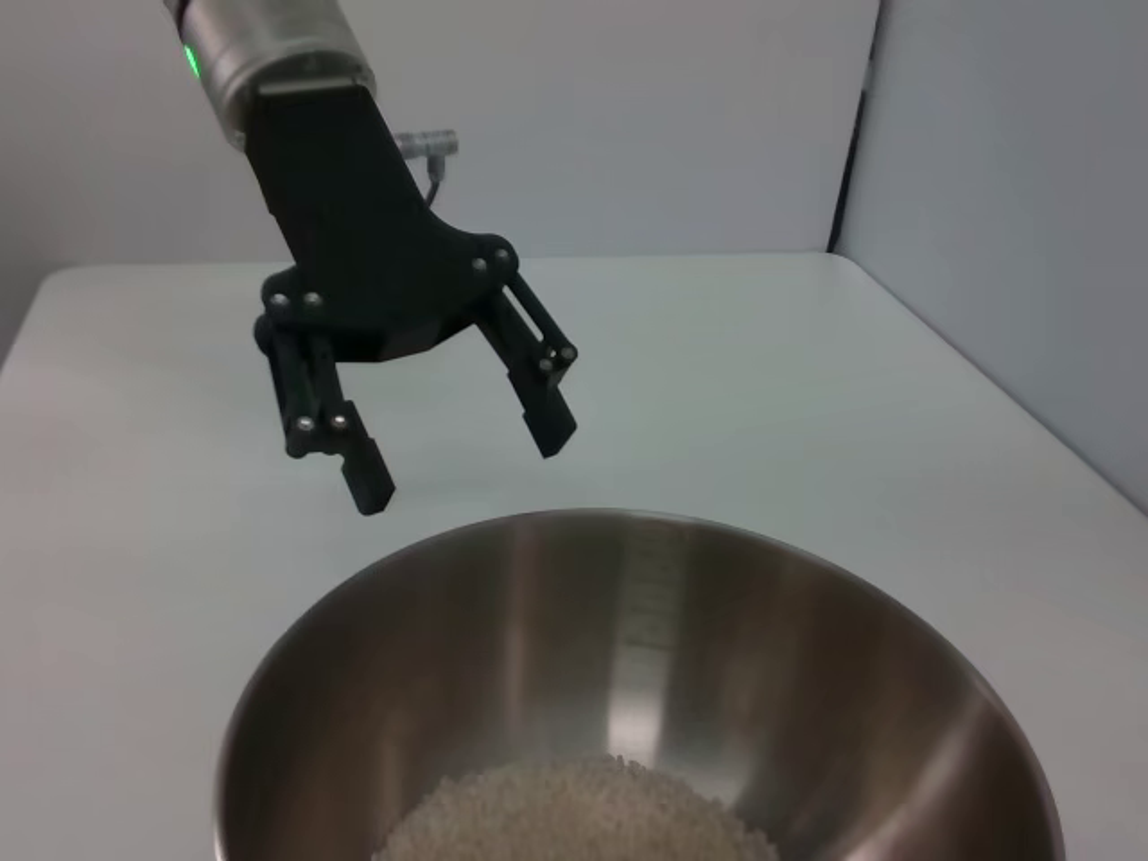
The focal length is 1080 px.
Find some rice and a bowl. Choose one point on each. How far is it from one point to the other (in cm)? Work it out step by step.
Rice: pixel (607, 808), depth ≈ 36.7 cm
Bowl: pixel (707, 653), depth ≈ 39.0 cm
Gap across the image ≈ 5.9 cm
Depth gap = 39.0 - 36.7 = 2.3 cm
Distance = sqrt(gap across the image^2 + depth gap^2) = sqrt(5.9^2 + 2.3^2) = 6.3 cm
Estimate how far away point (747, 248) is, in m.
0.88
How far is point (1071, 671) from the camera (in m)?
0.47
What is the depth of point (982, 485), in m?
0.60
